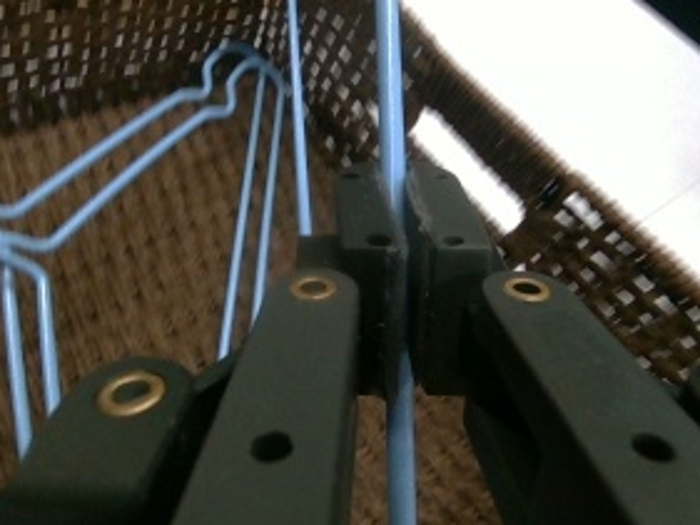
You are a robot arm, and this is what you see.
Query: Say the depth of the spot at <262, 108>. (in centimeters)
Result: That's 35.4 cm.
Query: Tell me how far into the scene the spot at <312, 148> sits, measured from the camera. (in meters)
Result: I'd say 0.349 m.
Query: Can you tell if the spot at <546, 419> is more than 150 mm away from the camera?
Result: No.
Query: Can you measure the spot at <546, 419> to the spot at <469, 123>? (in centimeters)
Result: That's roughly 21.8 cm.
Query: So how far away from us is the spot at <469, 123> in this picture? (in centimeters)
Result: About 25.8 cm from the camera.
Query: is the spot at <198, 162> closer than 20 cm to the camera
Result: No.
